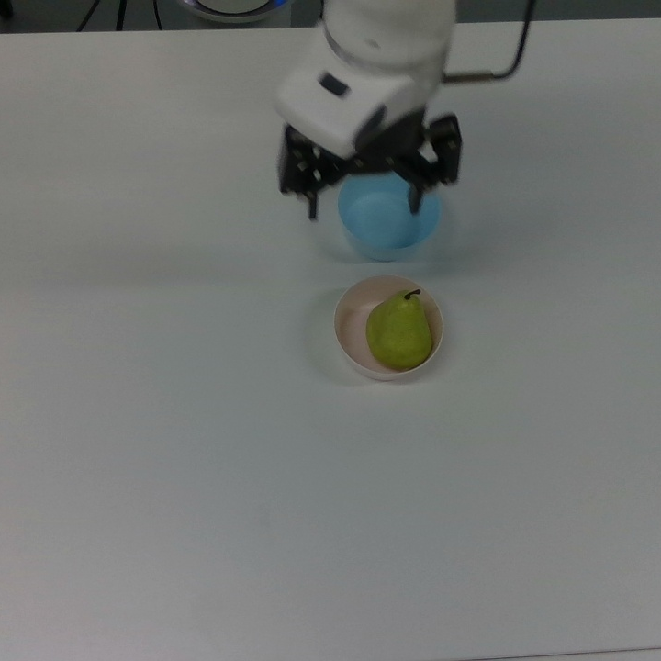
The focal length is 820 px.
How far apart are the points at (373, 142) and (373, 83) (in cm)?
7.6
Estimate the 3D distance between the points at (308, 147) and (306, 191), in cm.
4.8
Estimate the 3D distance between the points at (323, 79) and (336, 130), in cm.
3.9
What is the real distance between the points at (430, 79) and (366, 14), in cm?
7.5
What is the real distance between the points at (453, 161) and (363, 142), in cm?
10.1
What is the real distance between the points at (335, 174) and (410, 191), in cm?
9.5
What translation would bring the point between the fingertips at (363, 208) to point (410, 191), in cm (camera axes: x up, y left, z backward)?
1.4, -4.2, 0.9
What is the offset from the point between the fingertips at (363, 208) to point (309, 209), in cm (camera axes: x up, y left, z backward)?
-0.3, 4.9, 1.6
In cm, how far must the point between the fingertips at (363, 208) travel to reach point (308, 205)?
5.4
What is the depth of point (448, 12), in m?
0.522
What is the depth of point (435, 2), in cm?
49.4
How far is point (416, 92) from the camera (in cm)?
56.1
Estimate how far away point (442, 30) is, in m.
0.526
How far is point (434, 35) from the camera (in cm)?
52.4
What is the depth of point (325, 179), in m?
0.675
